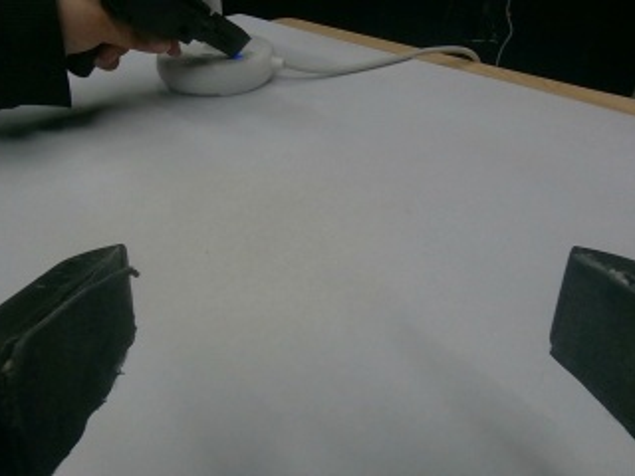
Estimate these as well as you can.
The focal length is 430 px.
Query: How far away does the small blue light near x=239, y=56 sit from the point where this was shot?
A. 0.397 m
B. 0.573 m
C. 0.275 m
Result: A. 0.397 m
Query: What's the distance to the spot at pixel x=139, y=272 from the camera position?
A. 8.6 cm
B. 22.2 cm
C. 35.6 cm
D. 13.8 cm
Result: B. 22.2 cm
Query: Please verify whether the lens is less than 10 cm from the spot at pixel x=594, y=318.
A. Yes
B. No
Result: A. Yes
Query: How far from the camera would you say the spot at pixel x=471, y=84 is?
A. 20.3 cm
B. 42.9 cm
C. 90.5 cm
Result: B. 42.9 cm
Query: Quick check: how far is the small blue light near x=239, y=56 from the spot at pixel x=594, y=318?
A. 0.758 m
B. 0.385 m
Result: B. 0.385 m
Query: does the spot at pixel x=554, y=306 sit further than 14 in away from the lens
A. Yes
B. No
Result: B. No
